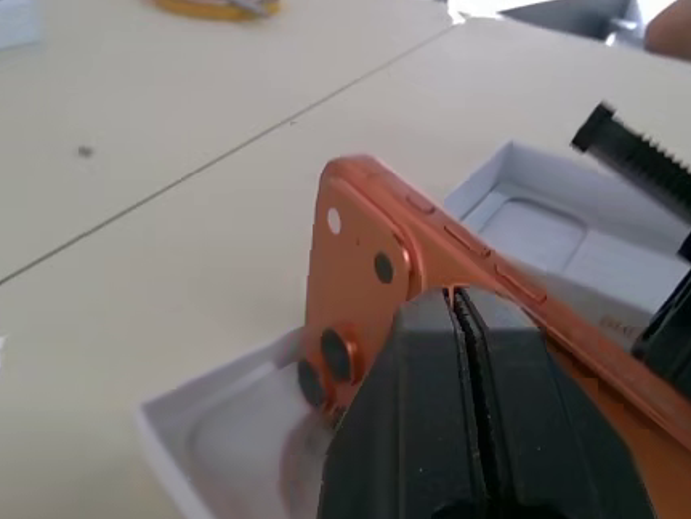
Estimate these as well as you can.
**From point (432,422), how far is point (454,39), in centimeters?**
51.7 centimeters

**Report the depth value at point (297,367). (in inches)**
8.0 inches

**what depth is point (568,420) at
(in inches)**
2.6 inches

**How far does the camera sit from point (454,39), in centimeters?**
53.2 centimeters

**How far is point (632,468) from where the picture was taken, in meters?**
0.062 meters

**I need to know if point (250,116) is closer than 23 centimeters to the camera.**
no

